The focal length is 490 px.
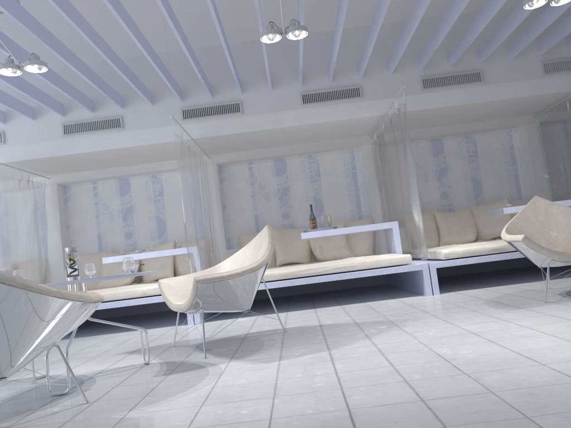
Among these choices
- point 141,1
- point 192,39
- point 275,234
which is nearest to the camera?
point 141,1

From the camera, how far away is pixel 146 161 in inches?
259

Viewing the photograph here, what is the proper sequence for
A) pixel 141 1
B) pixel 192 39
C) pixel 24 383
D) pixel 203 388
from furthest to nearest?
pixel 192 39, pixel 141 1, pixel 24 383, pixel 203 388

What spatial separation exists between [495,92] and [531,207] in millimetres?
2255

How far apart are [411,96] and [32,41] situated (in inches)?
164

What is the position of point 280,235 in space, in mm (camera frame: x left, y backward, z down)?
(62, -6482, 281)

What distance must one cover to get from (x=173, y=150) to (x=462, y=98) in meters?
3.51

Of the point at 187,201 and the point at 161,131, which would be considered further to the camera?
the point at 161,131

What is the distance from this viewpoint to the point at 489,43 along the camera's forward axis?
5.40m

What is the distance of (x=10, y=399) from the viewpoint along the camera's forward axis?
240 centimetres

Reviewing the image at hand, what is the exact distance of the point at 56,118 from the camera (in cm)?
579

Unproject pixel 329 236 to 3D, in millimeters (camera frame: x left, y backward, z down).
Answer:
(-485, -5477, 244)

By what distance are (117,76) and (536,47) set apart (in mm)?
4897

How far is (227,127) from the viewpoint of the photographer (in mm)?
5734

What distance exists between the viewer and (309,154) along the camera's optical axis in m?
6.87

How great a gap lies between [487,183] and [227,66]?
3841 mm

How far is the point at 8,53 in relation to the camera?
408cm

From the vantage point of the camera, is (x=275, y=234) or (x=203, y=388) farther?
(x=275, y=234)

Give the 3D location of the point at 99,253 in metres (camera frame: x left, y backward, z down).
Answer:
(2.50, -6.64, 0.53)

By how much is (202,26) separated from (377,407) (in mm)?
4712

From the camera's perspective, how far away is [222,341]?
338 centimetres

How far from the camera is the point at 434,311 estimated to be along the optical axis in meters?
3.56

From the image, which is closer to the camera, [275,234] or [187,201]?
[187,201]
